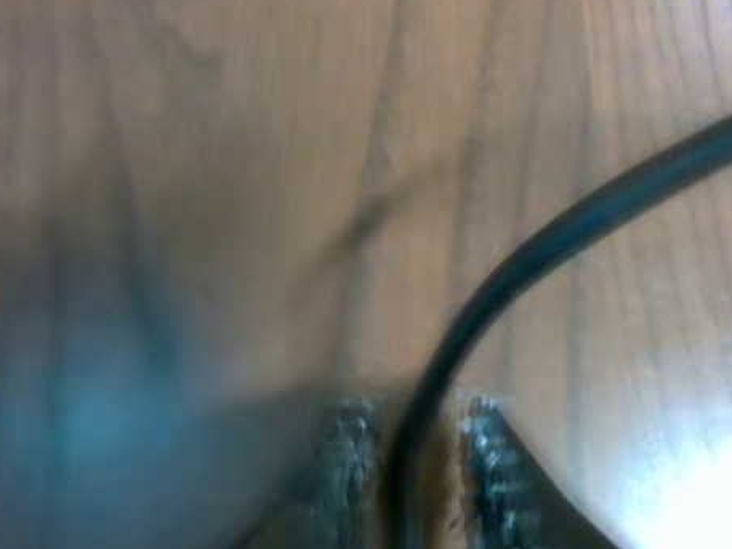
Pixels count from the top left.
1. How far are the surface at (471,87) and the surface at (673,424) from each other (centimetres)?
~9.4 centimetres
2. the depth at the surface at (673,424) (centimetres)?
~10.5 centimetres
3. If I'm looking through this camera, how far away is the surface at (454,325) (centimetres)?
~11.4 centimetres
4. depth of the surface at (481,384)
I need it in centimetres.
~11.1 centimetres
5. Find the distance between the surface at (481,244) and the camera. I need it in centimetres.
~12.1 centimetres
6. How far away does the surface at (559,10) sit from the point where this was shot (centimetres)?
~13.8 centimetres
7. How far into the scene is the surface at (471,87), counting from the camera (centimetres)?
~13.4 centimetres
